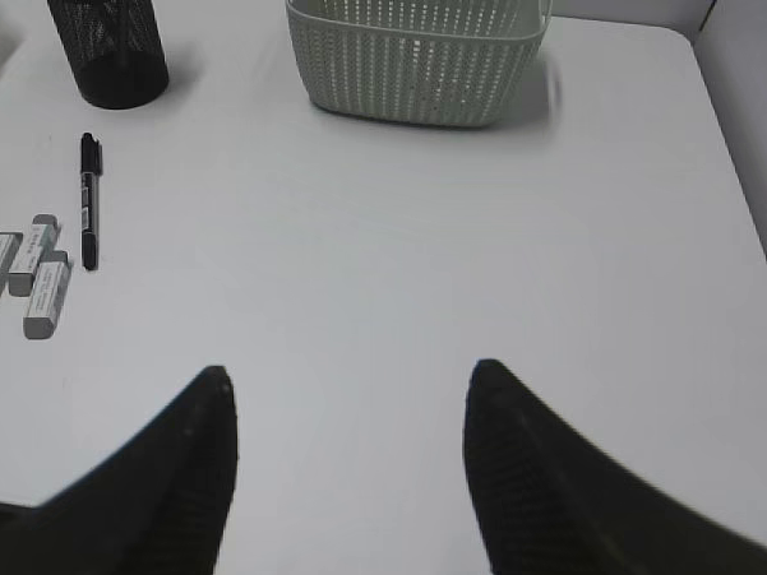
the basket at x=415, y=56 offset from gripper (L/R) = 5.4 centimetres right
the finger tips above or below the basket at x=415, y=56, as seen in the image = below
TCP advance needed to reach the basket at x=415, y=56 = 40.6 centimetres
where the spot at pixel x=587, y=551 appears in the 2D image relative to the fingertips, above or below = below
